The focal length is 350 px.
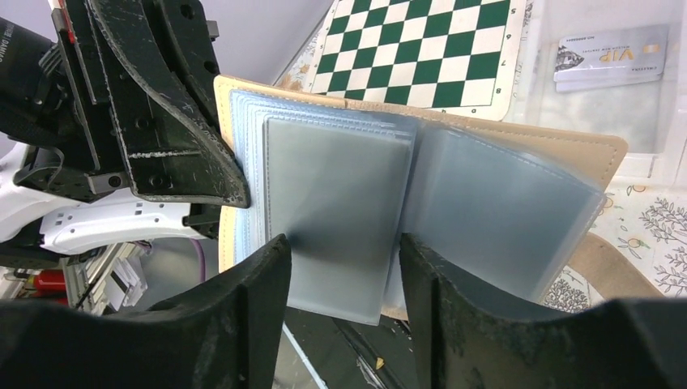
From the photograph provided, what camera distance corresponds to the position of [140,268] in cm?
69.8

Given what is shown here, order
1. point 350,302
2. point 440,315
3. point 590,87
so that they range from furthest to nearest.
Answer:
point 590,87 > point 350,302 > point 440,315

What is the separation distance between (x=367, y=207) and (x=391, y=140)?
0.090 ft

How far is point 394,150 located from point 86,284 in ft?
3.138

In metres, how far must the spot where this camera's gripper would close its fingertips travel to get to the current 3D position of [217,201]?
0.060

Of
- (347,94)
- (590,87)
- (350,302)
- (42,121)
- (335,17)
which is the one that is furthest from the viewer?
(335,17)

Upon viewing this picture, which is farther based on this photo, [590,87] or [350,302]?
[590,87]

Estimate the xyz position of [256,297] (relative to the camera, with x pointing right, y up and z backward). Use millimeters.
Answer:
(-25, -27, -96)

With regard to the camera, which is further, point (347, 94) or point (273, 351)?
point (347, 94)

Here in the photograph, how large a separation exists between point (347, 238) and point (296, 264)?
0.092ft

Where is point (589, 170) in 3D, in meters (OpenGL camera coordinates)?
(0.086, 0.010, -0.123)

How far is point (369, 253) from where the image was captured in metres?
0.142

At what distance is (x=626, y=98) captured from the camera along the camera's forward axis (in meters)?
0.337

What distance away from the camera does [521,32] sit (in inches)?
16.45

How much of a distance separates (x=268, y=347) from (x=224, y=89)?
3.78 inches

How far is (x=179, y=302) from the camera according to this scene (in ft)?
0.257

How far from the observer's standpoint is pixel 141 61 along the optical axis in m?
0.158

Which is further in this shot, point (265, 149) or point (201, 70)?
point (201, 70)

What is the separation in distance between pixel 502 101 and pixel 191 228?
15.49 inches

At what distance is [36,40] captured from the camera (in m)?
0.210

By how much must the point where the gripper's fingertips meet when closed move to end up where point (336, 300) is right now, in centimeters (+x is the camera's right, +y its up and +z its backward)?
(-0.4, -2.7, -0.5)

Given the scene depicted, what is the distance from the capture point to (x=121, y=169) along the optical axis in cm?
19.0

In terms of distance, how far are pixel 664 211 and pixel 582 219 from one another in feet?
0.854

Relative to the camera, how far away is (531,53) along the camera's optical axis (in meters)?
0.367

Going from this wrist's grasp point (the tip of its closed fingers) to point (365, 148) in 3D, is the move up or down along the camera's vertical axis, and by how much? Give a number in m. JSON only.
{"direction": "up", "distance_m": 0.036}

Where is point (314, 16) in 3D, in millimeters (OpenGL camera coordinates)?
(-60, 342, -656)

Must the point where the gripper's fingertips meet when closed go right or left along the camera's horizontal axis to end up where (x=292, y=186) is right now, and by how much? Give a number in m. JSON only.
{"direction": "left", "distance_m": 0.020}
